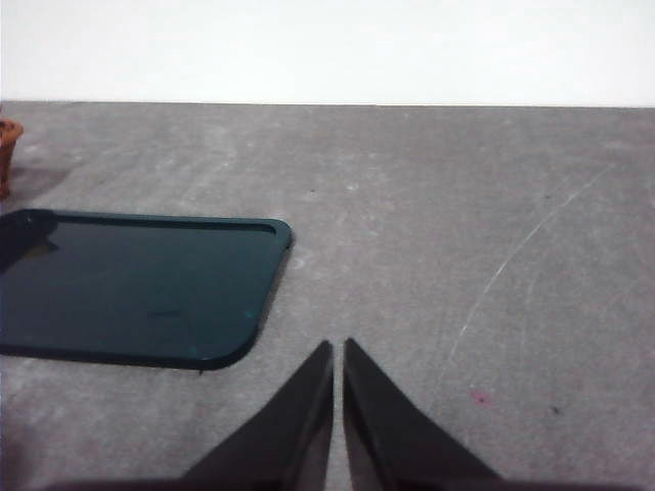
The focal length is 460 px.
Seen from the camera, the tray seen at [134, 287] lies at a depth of 332mm.
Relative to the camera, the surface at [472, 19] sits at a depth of 617mm.
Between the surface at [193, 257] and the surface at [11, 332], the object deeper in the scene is the surface at [193, 257].
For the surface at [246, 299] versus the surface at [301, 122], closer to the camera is the surface at [246, 299].
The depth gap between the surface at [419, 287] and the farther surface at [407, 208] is 99mm.
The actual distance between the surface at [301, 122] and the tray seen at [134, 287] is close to 379mm.
